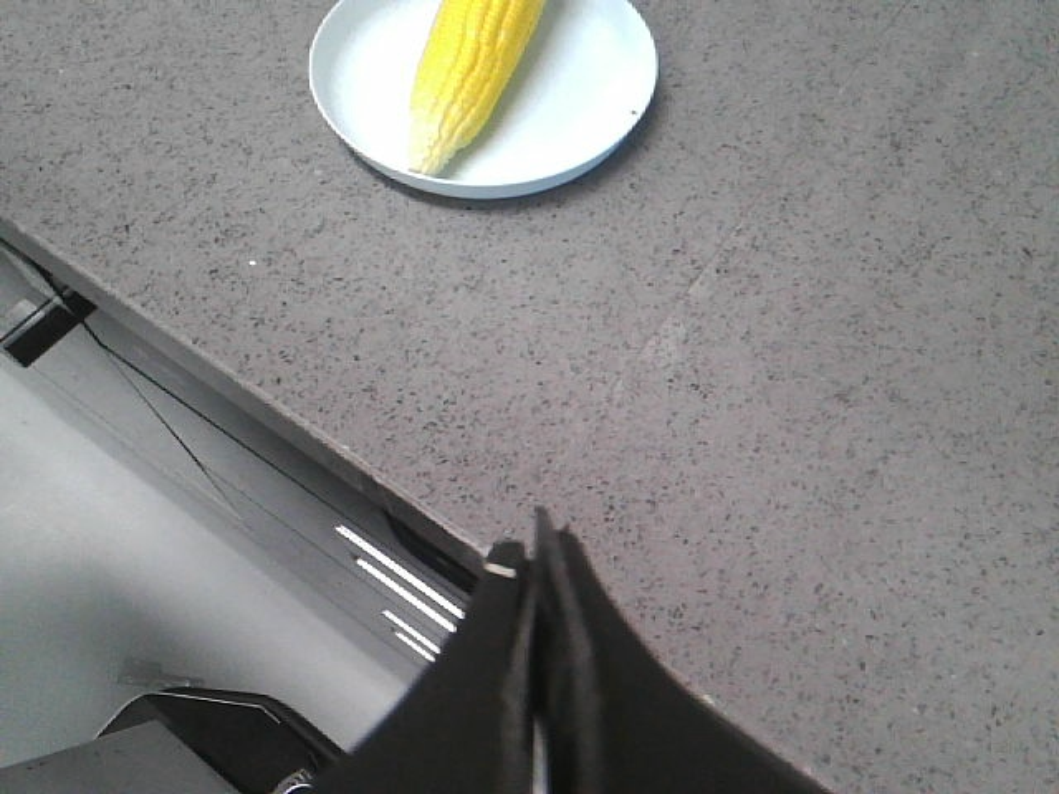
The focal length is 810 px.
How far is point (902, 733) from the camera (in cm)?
29.2
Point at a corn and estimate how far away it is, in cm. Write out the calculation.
Pixel: (464, 65)
Edge pixels: (418, 63), (502, 94)
Span in the image = sqrt((502 - 418)**2 + (94 - 63)**2) = 90 px
Physical span ~ 4.4 cm
Depth = focal length * physical span / span in the image = 810 * 4.4 / 90 = 39.6 cm
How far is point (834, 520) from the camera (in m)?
0.331
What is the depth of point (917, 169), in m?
0.428
